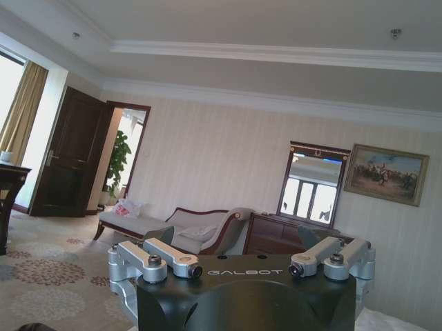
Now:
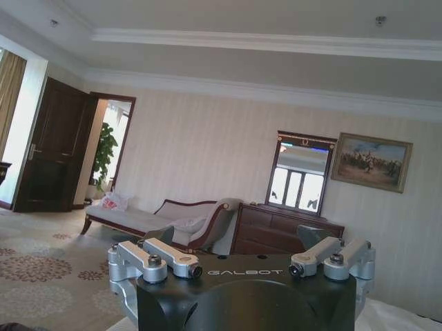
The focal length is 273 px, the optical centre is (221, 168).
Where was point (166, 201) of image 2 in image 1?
[177, 209]
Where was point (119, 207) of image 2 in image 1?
[132, 214]
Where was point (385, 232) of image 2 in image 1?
[400, 246]
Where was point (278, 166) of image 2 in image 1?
[290, 177]
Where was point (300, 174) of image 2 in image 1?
[311, 185]
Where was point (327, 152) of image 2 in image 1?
[340, 163]
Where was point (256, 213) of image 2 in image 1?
[267, 223]
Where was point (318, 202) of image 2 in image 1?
[331, 213]
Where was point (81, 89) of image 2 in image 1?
[98, 98]
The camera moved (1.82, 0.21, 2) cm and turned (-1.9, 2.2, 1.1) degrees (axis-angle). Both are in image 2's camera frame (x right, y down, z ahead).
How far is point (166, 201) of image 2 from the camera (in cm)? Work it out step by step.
In image 1: (177, 209)
Lens distortion: small
With the camera's turn undone = (177, 209) rotated by (1.9, -2.2, -1.1) degrees = (167, 201)
Shift in x = 167 - 166 = 1 px, too small to triangulate
Depth ≈ 399.4 cm
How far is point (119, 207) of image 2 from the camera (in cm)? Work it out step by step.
In image 1: (132, 214)
Lens distortion: small
With the camera's turn undone = (132, 214) rotated by (1.9, -2.2, -1.1) degrees = (122, 207)
Shift in x = 122 - 119 = 3 px, too small to triangulate
Depth ≈ 365.8 cm
